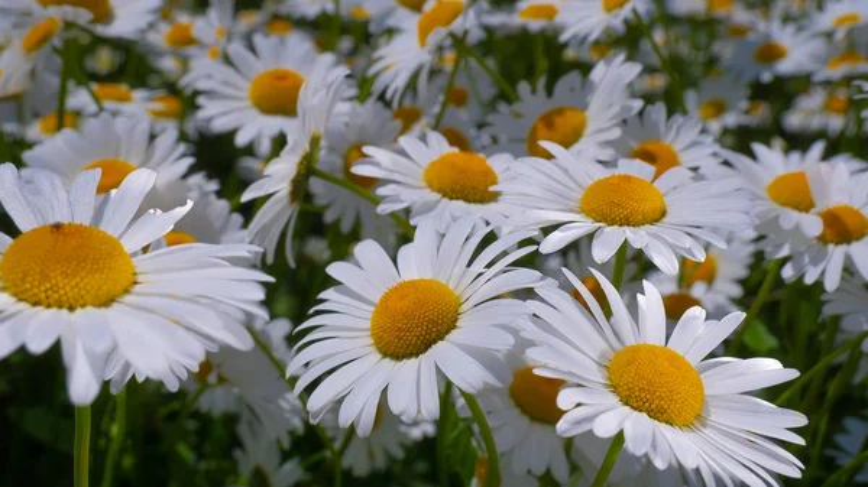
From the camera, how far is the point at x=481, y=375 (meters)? 0.239 meters
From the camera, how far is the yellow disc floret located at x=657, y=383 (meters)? 0.240 meters
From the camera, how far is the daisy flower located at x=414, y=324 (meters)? 0.253 meters
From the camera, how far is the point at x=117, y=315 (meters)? 0.224 meters
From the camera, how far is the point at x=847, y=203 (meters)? 0.326 meters
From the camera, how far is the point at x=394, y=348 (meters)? 0.255 meters
